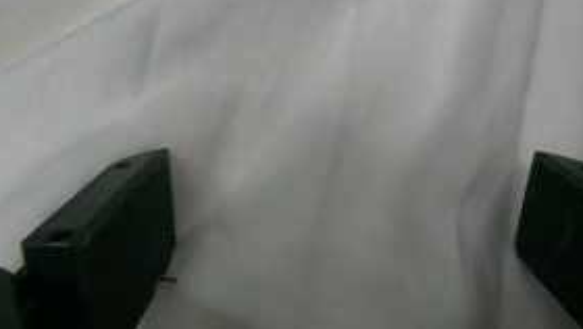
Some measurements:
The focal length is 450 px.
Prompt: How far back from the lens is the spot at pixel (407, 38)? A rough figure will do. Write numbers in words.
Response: fourteen centimetres

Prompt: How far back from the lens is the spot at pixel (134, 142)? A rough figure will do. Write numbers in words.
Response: thirteen centimetres

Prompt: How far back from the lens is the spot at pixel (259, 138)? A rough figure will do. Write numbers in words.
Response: thirteen centimetres

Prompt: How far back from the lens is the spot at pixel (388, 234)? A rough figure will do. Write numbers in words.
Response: eleven centimetres

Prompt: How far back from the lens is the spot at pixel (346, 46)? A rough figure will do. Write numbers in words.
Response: fourteen centimetres

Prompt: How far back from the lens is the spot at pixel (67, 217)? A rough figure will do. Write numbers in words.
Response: seven centimetres

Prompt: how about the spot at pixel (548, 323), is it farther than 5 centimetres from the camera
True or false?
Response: true

